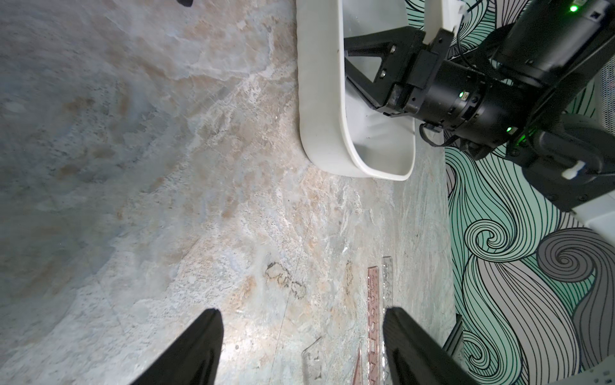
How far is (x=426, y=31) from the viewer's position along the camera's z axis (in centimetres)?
22.4

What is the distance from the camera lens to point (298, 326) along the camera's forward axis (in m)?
0.214

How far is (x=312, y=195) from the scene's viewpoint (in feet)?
0.782

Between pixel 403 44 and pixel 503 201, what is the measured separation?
0.648m

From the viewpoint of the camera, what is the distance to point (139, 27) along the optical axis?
0.137 m

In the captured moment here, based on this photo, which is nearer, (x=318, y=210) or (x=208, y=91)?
(x=208, y=91)

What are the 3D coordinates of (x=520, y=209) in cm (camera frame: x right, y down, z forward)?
(60.4, 3.3, 59.8)

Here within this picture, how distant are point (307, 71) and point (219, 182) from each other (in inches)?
5.32

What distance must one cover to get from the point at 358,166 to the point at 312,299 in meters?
0.138

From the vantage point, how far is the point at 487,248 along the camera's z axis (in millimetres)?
646

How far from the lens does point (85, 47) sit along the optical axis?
119 mm

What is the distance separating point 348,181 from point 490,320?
28.15 inches

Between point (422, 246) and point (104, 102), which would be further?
point (422, 246)

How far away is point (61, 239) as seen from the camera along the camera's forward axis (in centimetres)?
10.9

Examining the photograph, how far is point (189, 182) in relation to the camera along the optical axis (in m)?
0.152

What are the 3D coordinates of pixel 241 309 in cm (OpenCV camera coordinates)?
(-4.9, 8.5, 17.3)

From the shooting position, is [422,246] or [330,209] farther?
[422,246]
